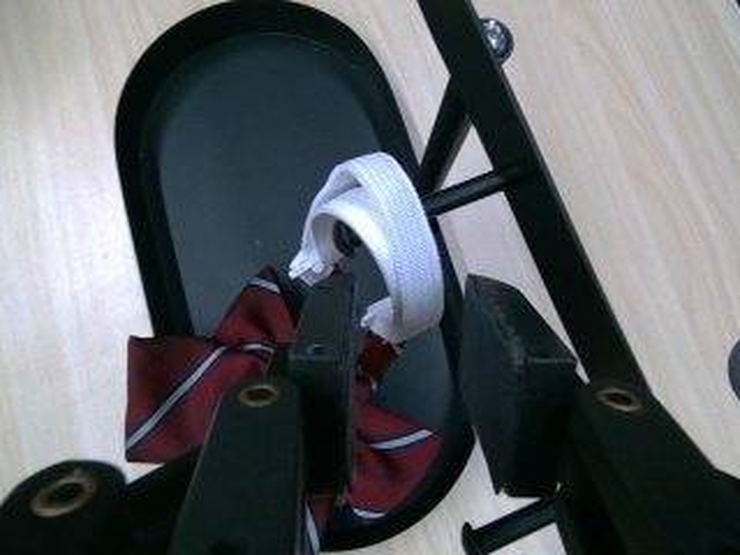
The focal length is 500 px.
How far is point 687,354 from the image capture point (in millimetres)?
287

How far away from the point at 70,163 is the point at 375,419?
23.2 cm

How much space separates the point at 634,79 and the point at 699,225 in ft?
0.326

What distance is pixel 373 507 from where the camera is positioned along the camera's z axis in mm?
231

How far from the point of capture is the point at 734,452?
27.9 centimetres

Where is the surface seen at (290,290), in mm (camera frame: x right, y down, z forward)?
(-45, 7, 280)

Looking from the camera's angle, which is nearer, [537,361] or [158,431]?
[537,361]

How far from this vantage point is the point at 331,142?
0.296 meters

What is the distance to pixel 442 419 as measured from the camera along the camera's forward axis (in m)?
0.274

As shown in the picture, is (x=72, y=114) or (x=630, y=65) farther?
(x=630, y=65)

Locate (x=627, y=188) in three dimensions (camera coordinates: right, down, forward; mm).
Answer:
(155, -54, 304)

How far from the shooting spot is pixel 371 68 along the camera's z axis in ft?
0.948

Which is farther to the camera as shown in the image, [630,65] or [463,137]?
[630,65]

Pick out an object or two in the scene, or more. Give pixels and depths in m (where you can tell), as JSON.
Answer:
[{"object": "white elastic strap", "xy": [387, 237]}, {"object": "dark red striped bow tie", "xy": [206, 387]}, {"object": "black oval tray", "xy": [218, 114], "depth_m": 0.298}]

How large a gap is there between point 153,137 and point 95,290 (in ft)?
0.312

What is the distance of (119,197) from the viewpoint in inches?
11.40

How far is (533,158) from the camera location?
98 millimetres

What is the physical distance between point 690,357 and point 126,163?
13.43 inches
